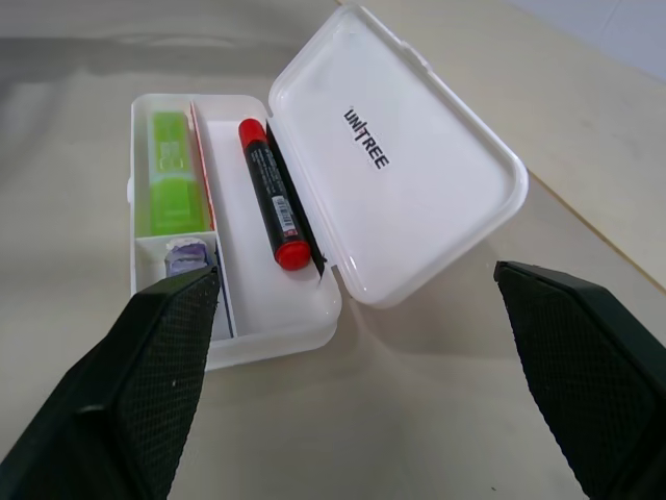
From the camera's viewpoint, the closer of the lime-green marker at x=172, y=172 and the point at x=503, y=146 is the point at x=503, y=146.
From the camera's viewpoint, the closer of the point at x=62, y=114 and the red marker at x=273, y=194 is the red marker at x=273, y=194.
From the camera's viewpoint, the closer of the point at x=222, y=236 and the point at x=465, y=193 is the point at x=465, y=193.
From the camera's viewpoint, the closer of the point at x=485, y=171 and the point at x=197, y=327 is the point at x=197, y=327.
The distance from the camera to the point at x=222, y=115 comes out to 27.6 cm.
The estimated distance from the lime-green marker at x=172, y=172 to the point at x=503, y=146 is 15.8 cm.
